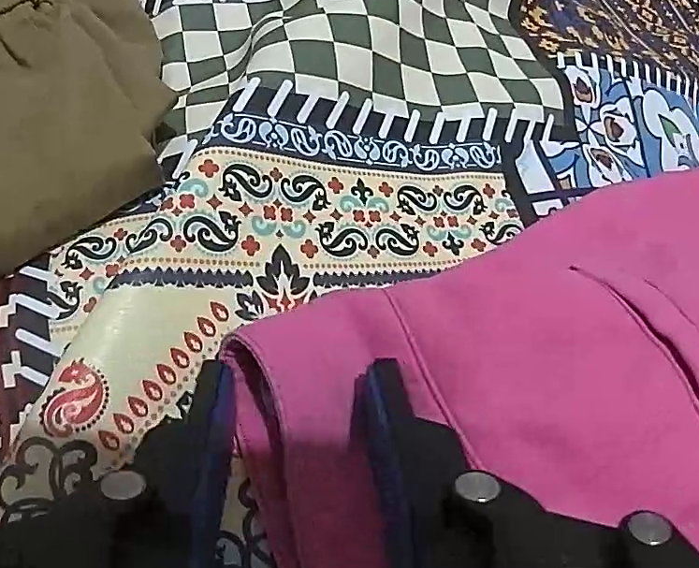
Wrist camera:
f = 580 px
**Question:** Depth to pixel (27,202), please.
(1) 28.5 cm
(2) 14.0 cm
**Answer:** 2

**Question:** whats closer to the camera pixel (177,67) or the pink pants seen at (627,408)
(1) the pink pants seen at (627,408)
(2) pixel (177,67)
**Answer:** 1

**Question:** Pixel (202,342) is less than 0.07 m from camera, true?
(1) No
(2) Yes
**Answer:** 1

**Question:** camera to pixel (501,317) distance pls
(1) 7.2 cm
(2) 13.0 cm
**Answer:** 2

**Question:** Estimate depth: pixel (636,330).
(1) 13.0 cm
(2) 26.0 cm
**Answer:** 1

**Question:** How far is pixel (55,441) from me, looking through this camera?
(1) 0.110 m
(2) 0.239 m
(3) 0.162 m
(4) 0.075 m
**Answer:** 1

